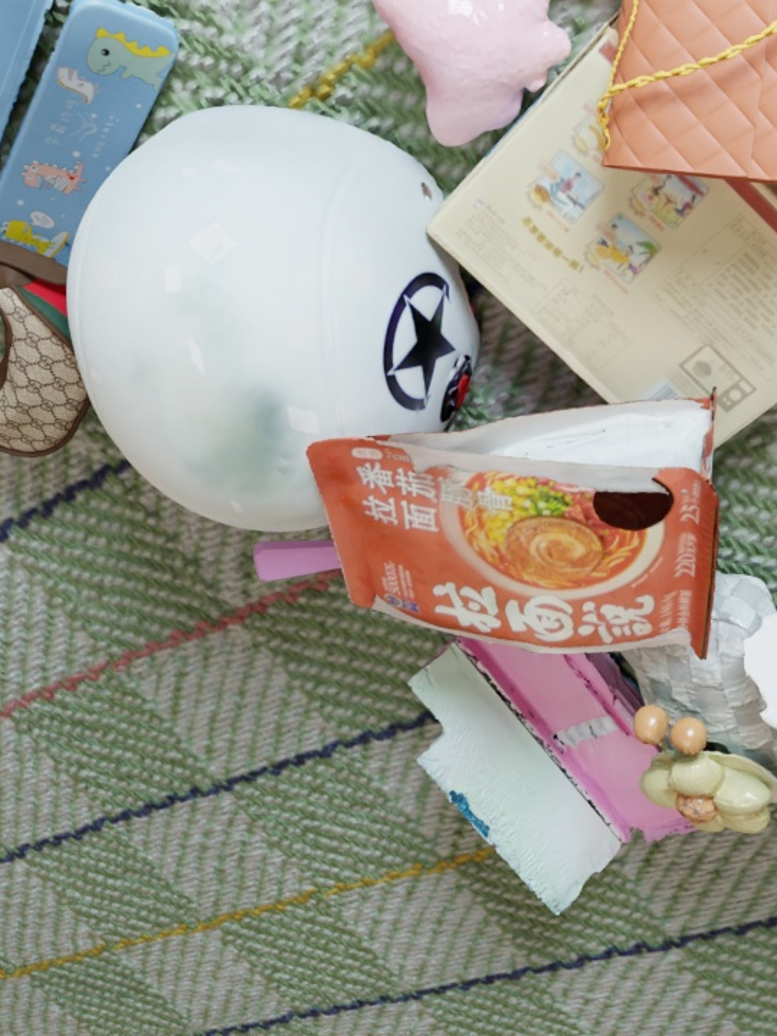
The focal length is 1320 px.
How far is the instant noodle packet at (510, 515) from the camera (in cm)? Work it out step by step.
Endpoints: (338, 557), (718, 526)
Actual size ≈ 21.8 cm
Apparent size = √((718 - 338)² + (557 - 526)²) = 381 px
Distance from the camera = focal length × actual size / apparent size = 1320 × 21.8 / 381 = 75.5 cm
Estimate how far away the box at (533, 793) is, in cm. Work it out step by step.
Endpoints: (456, 641), (600, 871)
Actual size ≈ 19.7 cm
Apparent size = √((600 - 456)² + (871 - 641)²) = 271 px
Distance from the camera = focal length × actual size / apparent size = 1320 × 19.7 / 271 = 96.0 cm
